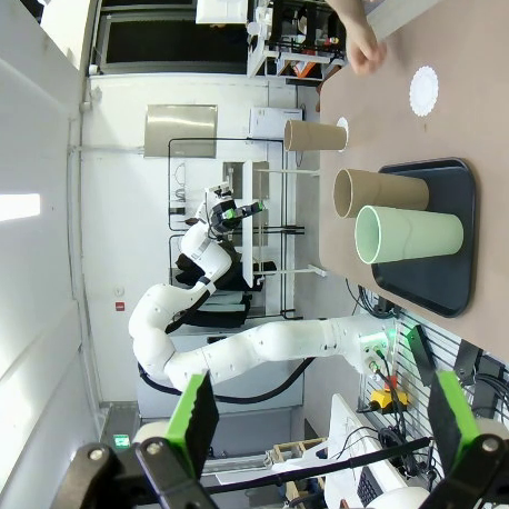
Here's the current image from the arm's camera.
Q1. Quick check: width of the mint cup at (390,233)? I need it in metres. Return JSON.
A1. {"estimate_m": 0.072}

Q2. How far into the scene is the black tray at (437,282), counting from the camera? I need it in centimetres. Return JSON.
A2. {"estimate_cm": 67.9}

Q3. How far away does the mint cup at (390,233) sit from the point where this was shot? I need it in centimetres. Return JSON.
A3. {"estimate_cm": 55.0}

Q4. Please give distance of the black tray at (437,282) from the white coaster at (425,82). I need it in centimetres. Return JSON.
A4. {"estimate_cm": 37.4}

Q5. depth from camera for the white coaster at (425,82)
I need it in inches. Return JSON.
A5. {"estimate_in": 26.3}

